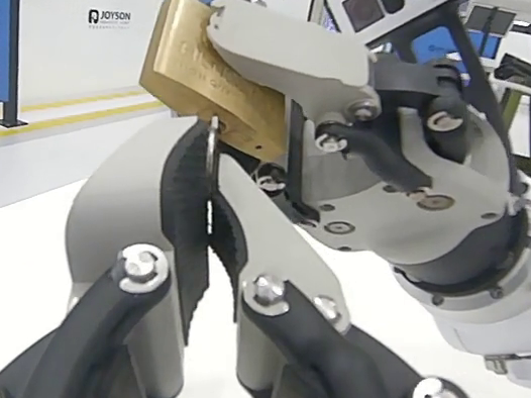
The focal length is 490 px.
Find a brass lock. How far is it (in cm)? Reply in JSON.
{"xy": [184, 72], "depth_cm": 12.2}
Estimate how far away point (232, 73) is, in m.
0.132
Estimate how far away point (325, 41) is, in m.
0.139
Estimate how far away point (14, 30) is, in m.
2.532
